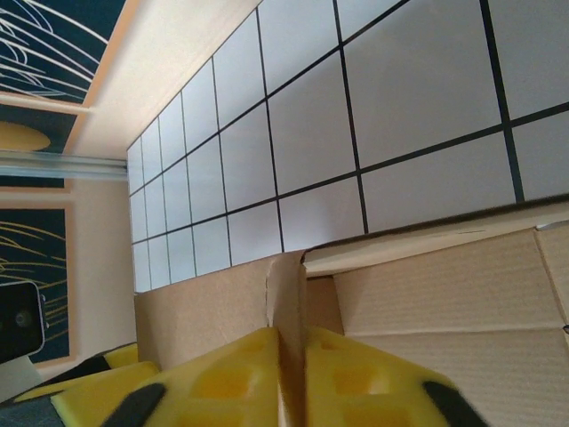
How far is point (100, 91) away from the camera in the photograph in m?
0.49

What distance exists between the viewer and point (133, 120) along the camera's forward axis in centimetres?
60.4

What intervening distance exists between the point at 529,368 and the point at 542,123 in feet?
0.39

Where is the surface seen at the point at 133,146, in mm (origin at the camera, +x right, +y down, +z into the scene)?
(-303, -143, 704)

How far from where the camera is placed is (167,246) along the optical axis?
567 millimetres

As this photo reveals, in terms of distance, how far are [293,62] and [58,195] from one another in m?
0.66

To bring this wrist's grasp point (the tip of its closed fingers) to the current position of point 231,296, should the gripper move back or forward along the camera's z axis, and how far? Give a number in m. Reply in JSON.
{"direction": "forward", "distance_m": 0.023}

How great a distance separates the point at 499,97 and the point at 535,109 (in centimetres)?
1.9

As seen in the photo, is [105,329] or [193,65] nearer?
[193,65]

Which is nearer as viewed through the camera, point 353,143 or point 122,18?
point 353,143

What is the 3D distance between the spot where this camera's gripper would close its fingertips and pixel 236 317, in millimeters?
27

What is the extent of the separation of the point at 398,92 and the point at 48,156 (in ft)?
2.44

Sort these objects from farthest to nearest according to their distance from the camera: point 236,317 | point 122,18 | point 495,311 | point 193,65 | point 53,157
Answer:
point 53,157, point 193,65, point 122,18, point 495,311, point 236,317

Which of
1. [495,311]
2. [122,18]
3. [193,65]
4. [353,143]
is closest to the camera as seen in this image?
[495,311]

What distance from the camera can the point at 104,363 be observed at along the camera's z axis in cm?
21.3

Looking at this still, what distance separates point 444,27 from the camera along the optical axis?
0.674 feet

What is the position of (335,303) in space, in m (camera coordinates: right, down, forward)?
(0.039, 0.065, 0.265)

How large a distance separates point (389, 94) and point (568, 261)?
141 mm

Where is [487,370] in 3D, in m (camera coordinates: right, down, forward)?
(0.109, 0.082, 0.186)

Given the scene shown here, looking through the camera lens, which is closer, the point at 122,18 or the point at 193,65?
the point at 122,18

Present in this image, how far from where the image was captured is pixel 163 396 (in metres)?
0.06

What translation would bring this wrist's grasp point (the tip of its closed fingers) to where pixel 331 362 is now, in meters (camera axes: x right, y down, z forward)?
(0.007, -0.005, -0.022)

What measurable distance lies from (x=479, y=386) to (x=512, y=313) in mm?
46

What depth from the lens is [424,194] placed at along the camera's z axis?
21.8cm

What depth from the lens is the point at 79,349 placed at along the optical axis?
72.3cm

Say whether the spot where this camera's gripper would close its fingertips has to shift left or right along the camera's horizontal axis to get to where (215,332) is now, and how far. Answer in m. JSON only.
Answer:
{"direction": "left", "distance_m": 0.026}

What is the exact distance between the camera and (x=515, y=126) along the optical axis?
0.18 meters
